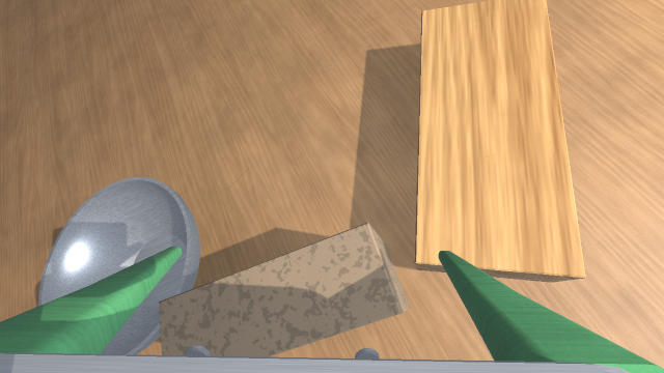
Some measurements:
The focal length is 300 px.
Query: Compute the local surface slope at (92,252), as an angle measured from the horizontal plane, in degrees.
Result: approx. 50°
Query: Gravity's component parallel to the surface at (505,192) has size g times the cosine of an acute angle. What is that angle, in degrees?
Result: approx. 90°
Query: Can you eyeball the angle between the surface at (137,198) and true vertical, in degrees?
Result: approx. 34°
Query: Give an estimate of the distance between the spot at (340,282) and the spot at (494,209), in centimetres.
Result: approx. 9.3 cm
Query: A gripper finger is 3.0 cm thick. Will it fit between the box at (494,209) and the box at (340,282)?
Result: no
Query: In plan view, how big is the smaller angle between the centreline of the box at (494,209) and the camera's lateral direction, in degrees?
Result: approx. 83°
